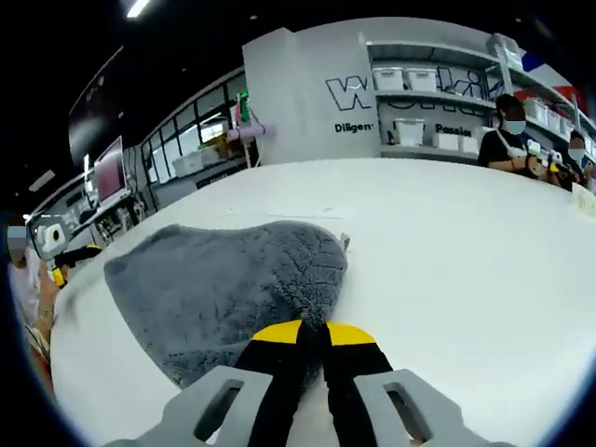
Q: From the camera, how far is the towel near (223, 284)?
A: approximately 15.4 centimeters
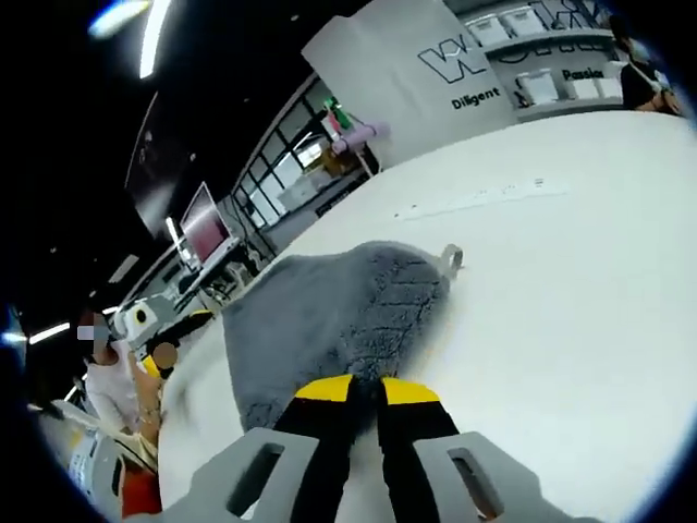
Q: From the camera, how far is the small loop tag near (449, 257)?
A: approximately 17.8 centimeters
